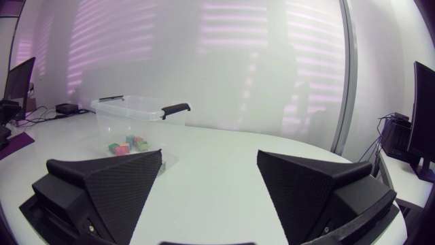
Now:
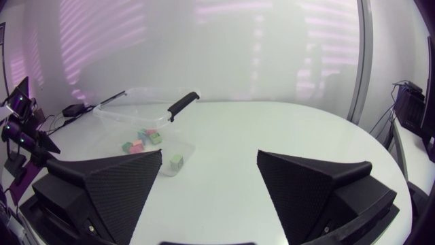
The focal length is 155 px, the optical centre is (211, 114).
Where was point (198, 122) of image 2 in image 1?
[184, 141]
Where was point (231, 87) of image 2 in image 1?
[220, 116]
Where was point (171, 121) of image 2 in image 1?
[163, 119]
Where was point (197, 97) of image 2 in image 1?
[188, 109]
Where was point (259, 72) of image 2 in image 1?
[248, 104]
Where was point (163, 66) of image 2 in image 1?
[160, 86]
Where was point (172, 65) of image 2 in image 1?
[169, 87]
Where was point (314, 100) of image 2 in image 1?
[299, 135]
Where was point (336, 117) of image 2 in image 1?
[319, 149]
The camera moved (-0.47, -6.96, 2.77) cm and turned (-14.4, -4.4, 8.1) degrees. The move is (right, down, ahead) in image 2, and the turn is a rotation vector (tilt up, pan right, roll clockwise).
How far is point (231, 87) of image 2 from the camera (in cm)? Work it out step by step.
Match in image 1: (220, 116)
Lens distortion: small
Without the rotation = (220, 116) rotated by (14.4, 4.4, -8.1) degrees = (230, 74)
Disparity in y = 74 - 87 = -13 px
Pixels from centre = 74 - 114 = -40 px
Depth = (focal length · move down - pixels from centre · move ahead) / disparity = (155 · (-6.96) - (-40) · 2.77) / (-13) = (-1078.8 - (-110.8)) / (-13) = -968 / (-13) = 74.5 cm
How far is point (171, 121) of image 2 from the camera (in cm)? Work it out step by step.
Match in image 1: (163, 119)
Lens distortion: small
Without the rotation = (163, 119) rotated by (14.4, 4.4, -8.1) degrees = (173, 86)
Disparity in y = 86 - 121 = -35 px
Pixels from centre = 86 - 114 = -28 px
Depth = (focal length · move down - pixels from centre · move ahead) / disparity = (155 · (-6.96) - (-28) · 2.77) / (-35) = (-1078.8 - (-77.56)) / (-35) = -1001.24 / (-35) = 28.6 cm
